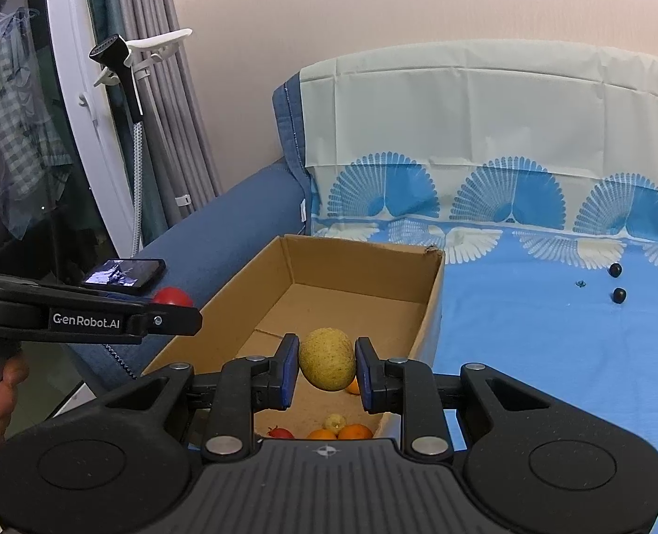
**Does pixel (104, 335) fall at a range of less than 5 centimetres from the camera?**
No

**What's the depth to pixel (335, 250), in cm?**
56.7 centimetres

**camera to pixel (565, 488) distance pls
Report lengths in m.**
0.038 metres

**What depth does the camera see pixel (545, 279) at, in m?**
0.555 metres

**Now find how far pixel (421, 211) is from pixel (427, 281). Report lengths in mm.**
308 millimetres

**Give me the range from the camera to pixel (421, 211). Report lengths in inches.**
30.6 inches

